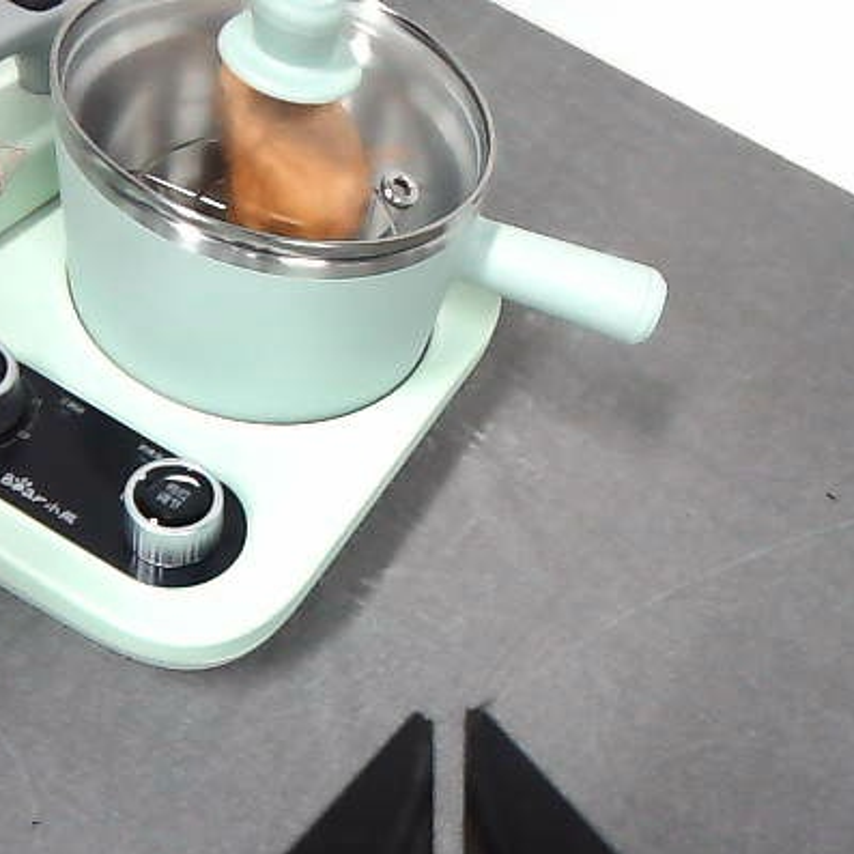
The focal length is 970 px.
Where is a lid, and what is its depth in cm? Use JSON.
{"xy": [138, 76], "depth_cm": 36.8}
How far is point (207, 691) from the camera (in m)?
0.374
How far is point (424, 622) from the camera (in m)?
0.417
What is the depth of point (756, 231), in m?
0.641
